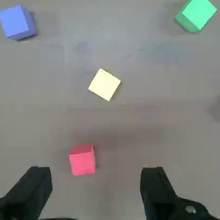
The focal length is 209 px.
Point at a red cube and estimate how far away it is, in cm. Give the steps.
Pixel: (82, 160)
Edges: (80, 144), (83, 175)
Apparent span = sqrt((83 - 80)**2 + (175 - 144)**2) = 31 px
Real span ~ 8.7 cm
Distance = focal length * real span / apparent span = 209 * 8.7 / 31 = 58.7 cm
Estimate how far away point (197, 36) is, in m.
0.561
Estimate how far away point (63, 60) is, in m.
0.570
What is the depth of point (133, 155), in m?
0.622
